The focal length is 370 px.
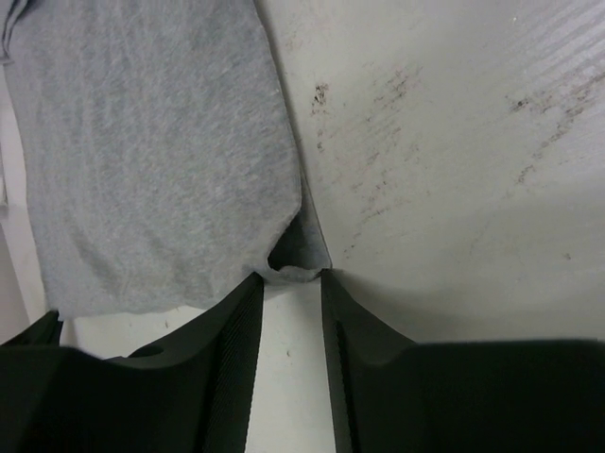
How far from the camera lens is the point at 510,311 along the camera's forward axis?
0.11 meters

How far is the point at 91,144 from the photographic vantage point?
269mm

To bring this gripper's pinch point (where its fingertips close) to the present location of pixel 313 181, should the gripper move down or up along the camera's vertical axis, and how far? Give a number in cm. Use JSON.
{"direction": "up", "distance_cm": 3.8}

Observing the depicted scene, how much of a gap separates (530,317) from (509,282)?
0.01m

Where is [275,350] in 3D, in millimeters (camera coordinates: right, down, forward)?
(-14, 60, 184)

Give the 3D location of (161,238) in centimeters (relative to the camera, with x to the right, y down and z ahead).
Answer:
(-8.7, 0.5, 22.6)

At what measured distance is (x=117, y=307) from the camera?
283 mm

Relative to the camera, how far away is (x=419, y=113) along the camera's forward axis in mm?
114

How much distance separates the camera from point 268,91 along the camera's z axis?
0.15 m

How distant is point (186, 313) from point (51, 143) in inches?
8.60

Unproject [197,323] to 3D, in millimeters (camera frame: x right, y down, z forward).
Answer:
(-27, 23, 93)

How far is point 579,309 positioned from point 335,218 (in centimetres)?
8.0

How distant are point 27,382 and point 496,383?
40mm

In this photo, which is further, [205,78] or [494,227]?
[205,78]

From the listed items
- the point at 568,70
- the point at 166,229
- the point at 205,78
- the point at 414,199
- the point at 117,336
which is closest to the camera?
the point at 568,70

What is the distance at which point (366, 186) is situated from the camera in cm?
13.2

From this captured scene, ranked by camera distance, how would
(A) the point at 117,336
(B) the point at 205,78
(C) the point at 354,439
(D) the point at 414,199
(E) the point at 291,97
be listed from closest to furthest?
(C) the point at 354,439 → (D) the point at 414,199 → (E) the point at 291,97 → (B) the point at 205,78 → (A) the point at 117,336

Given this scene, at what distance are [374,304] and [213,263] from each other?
9.3 cm

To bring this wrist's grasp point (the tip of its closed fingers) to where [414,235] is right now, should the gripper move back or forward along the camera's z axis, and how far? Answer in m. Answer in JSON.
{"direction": "back", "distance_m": 0.026}

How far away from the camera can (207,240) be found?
0.637 feet

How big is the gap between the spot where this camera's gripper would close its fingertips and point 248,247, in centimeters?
3.4

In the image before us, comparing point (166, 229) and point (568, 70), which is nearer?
point (568, 70)

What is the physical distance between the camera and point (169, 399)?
52 mm

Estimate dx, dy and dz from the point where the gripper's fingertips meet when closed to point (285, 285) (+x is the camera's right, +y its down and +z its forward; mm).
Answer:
(-3, 6, 17)

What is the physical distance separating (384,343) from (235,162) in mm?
118

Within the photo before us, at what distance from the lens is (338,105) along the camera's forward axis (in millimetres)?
133

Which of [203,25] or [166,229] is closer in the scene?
[203,25]
